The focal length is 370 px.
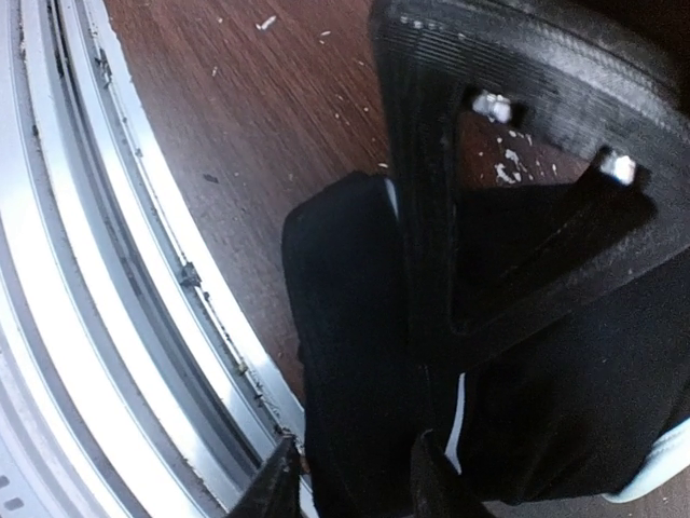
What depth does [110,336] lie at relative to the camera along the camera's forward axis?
0.100 m

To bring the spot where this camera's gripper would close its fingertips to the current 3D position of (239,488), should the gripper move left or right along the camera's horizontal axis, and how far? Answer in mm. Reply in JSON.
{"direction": "left", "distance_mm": 39}

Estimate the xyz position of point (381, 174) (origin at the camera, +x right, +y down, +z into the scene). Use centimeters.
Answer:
(1.0, -2.5, 11.0)

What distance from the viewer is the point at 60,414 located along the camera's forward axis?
3.70 inches

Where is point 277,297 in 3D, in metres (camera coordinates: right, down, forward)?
(-0.021, 0.012, 0.106)

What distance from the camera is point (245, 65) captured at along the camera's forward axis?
0.359 ft

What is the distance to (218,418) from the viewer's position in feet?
0.355

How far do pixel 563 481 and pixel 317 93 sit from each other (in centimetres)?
15.5

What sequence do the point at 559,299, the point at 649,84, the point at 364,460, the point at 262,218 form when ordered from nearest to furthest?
the point at 649,84, the point at 559,299, the point at 364,460, the point at 262,218

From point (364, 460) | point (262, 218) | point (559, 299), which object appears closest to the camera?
point (559, 299)

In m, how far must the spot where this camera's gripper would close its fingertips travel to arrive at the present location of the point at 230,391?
0.046

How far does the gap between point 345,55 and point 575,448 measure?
15.6 centimetres

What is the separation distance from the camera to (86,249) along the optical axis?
101 mm

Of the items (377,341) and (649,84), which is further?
(377,341)

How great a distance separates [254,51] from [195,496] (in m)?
0.155

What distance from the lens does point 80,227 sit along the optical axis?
0.101 meters

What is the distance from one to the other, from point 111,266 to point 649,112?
138mm

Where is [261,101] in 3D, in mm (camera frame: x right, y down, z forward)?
(-29, -50, 109)

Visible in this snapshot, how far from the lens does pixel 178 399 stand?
0.336 feet

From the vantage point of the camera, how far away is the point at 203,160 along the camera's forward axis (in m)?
0.106

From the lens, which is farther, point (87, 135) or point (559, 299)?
point (87, 135)

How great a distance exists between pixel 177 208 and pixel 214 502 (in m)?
0.100

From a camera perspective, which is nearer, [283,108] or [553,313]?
[553,313]

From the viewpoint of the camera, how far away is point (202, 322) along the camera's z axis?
0.361 ft

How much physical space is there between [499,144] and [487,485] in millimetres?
114

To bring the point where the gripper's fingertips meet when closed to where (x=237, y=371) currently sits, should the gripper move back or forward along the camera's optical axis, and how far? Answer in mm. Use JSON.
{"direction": "forward", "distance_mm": 18}

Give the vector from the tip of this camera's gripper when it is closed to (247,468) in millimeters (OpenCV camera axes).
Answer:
(-37, 18, 16)
